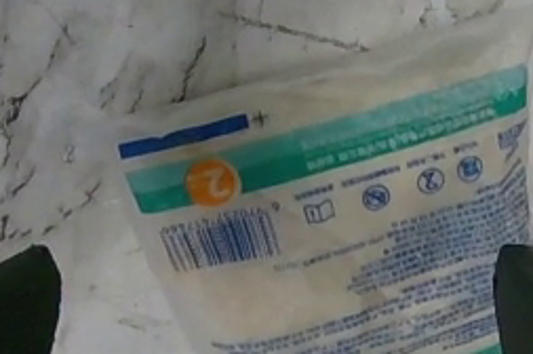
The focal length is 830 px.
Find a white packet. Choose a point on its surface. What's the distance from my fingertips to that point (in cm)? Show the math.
Where the fingertips would meet: at (277, 265), depth ≈ 14.9 cm
White packet: at (325, 213), depth ≈ 16.2 cm
Forward = object depth − fingertip depth = 16.2 − 14.9 = 1.3 cm
Right of the fingertips ≈ 0.9 cm
Down from the fingertips ≈ -0.8 cm
Straight-line distance = √(forward² + right² + down²) = √(1.3² + 0.9² + (-0.8)²) = 1.8 cm
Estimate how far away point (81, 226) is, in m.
0.18
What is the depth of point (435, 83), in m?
0.16
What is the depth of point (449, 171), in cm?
16.3
